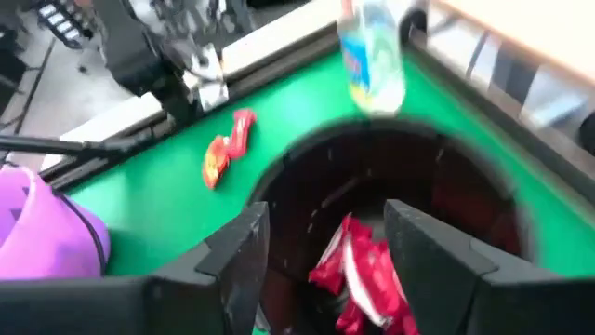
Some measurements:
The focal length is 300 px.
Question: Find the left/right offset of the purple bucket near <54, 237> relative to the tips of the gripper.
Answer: left by 27.5 cm

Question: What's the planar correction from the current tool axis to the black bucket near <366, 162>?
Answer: right by 5.1 cm / down by 3.6 cm

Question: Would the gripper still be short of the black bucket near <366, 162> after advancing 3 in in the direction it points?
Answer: yes

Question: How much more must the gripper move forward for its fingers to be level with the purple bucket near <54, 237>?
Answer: approximately 18.1 cm

